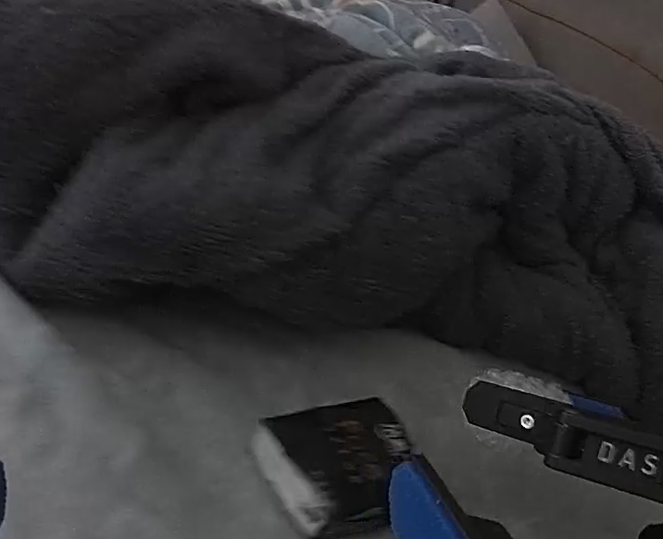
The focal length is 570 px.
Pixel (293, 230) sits 25.0 cm from the camera.
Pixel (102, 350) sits 23.5 cm from the camera.
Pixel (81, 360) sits 21.7 cm from the camera.
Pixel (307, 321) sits 28.6 cm from the camera.
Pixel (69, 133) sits 22.8 cm from the camera.
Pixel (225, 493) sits 20.1 cm from the camera.
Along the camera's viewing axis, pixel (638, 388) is 39.4 cm out.
